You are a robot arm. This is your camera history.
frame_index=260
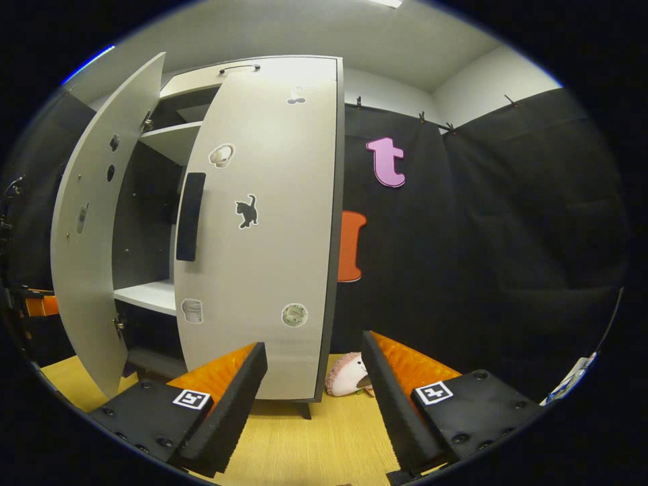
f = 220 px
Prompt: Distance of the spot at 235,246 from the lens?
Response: 0.333m

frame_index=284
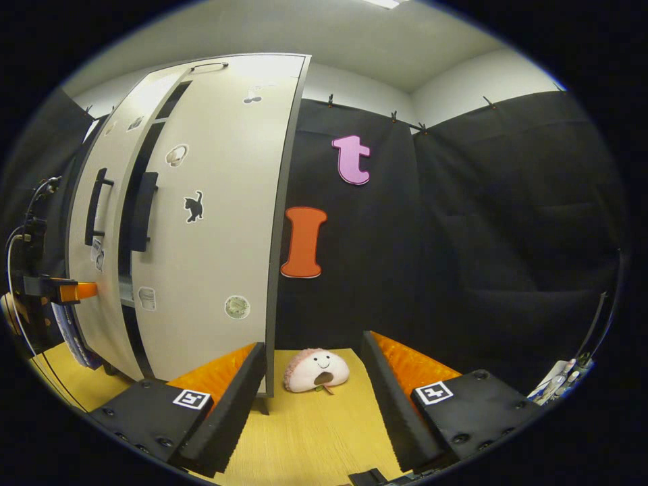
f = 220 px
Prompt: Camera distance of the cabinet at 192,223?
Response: 0.318m

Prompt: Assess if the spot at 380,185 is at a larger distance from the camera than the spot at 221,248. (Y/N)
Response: Y

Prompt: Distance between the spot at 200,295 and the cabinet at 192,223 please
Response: 0.143m

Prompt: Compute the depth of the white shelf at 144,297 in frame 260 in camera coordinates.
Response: 0.352m

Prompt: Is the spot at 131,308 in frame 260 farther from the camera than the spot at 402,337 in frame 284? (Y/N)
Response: N

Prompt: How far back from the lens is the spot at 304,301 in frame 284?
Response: 0.905m

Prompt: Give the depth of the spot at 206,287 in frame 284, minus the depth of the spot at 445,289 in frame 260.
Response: -0.616m

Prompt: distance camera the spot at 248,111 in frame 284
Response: 0.343m

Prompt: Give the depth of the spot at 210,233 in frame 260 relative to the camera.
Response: 0.326m

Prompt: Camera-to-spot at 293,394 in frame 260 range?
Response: 0.341m

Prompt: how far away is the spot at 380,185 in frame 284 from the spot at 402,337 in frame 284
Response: 0.897m

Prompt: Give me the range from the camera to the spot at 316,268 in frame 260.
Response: 0.355m

